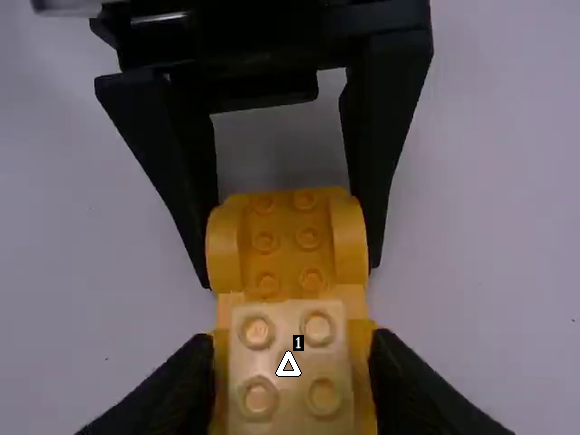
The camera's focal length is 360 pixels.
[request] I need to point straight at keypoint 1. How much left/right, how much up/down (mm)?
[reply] Left 1 millimeter, down 4 millimeters
